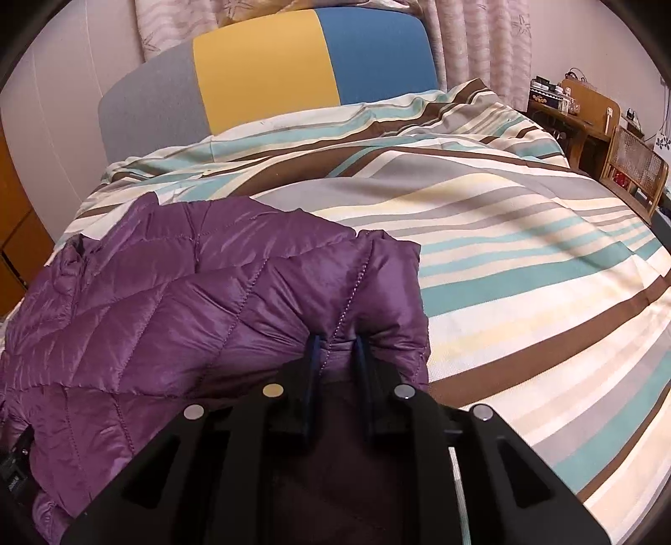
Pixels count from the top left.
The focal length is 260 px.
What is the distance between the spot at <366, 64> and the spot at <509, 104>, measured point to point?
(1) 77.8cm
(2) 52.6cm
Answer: (1)
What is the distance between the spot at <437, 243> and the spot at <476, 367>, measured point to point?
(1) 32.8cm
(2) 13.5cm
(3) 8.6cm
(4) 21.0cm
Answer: (3)
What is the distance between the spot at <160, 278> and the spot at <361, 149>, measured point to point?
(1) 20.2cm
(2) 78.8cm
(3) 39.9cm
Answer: (1)
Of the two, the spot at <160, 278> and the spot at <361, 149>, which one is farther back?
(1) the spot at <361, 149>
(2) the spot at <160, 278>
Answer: (1)
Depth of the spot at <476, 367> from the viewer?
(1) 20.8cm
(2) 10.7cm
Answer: (2)
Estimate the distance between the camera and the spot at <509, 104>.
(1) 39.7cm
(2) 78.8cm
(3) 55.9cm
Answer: (2)
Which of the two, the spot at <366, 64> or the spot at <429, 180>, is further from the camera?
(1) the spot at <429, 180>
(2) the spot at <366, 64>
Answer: (2)
